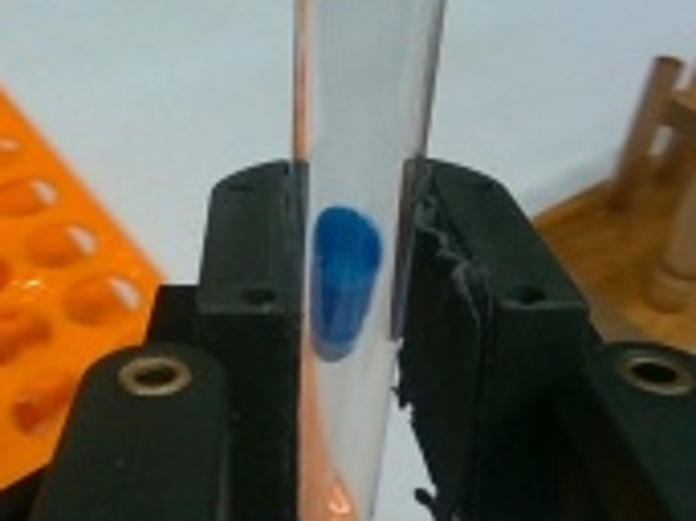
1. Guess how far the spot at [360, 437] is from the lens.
Approximately 9.5 centimeters
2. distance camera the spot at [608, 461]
Approximately 7.0 centimeters
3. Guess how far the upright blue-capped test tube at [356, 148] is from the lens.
Approximately 7.4 centimeters
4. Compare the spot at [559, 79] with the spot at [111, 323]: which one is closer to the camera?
The spot at [111, 323]
